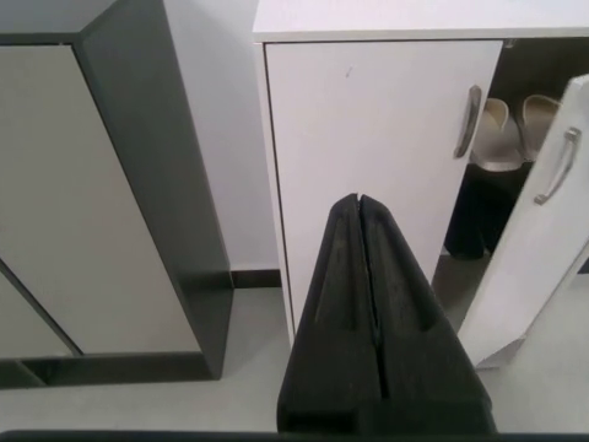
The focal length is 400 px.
How far off is the surface at 231,378 from whoever took this picture? Give it in inches. No need to be exact. Digits only.
38
Let me know the depth of the dark cabinet at pixel 58,184. Give it in inches. No need to be exact. Digits only.
21
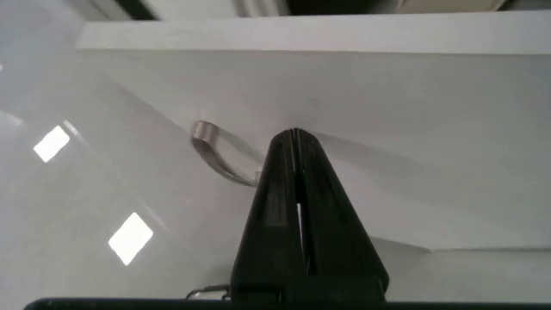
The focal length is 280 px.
How far off is the surface at 216,181 from whoever took this picture? Give it in inches. No need to be exact. Digits only.
38
Let me know the depth of the surface at 464,297. Give it in inches. No need to be exact. Digits only.
25
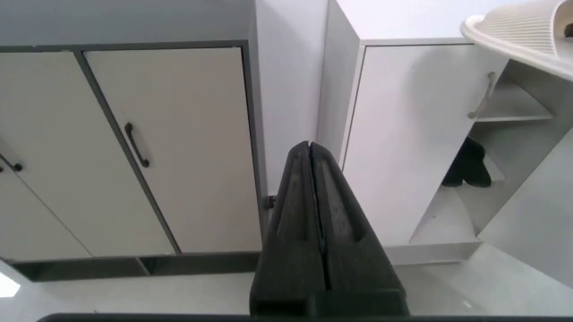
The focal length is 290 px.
How far off is the shelf at pixel 525,113 from whoever took this picture? Give it in inches. No need to be exact. Digits only.
25
Let me know the depth of the surface at 75,177. Give it in inches. No need to be exact. Digits only.
24
